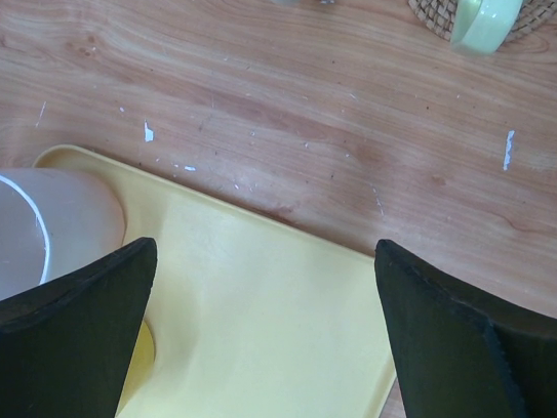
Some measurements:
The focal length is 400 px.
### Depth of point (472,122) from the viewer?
Point (472,122) sits about 25.9 centimetres away.

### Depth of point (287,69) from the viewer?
Point (287,69) sits about 27.6 centimetres away.

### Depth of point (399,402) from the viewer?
Point (399,402) sits about 28.9 centimetres away.

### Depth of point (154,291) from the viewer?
Point (154,291) sits about 31.1 centimetres away.

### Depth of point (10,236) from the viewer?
Point (10,236) sits about 29.8 centimetres away.

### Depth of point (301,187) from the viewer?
Point (301,187) sits about 28.4 centimetres away.

